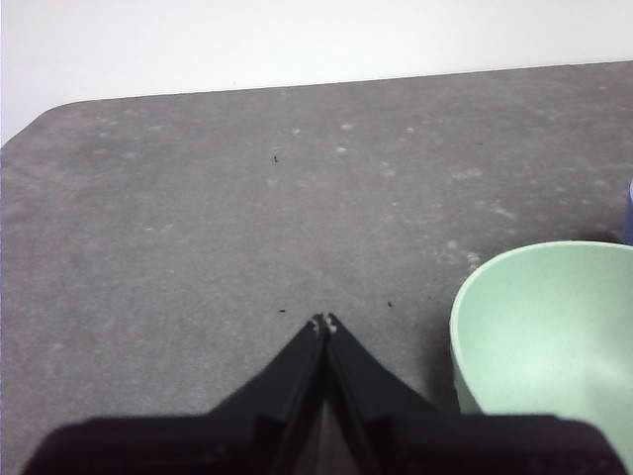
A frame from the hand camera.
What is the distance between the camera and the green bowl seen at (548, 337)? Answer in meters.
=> 0.248 m.
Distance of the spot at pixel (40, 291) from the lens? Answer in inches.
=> 13.5 in.
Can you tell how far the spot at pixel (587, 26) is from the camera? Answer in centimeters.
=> 73.9 cm.
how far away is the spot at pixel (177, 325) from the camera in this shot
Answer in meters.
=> 0.308 m.
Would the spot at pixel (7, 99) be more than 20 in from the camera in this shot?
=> Yes.
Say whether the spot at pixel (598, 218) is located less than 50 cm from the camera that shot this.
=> Yes.
